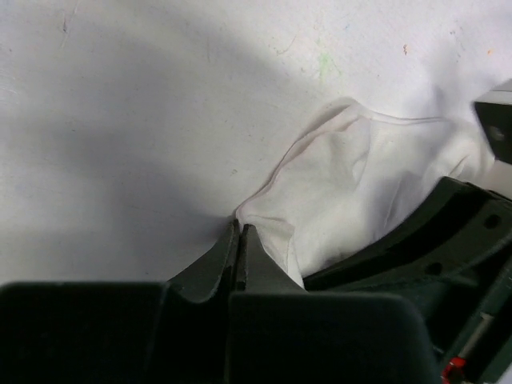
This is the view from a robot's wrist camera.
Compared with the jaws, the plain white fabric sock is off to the right.
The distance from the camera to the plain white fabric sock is 18.4 centimetres.
